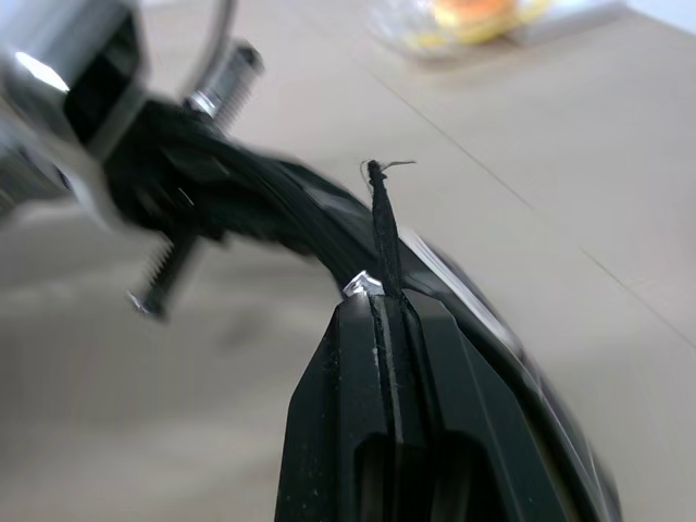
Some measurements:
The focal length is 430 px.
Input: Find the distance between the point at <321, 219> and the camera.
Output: 114 mm
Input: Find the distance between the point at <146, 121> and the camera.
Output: 151 mm
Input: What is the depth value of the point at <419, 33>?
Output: 470 mm
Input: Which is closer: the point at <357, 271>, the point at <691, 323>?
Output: The point at <357, 271>
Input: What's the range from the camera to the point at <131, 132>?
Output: 148 mm
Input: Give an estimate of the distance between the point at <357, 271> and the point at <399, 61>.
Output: 426 mm
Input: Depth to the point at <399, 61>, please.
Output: 465 mm
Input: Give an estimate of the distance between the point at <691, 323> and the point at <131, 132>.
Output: 318 mm
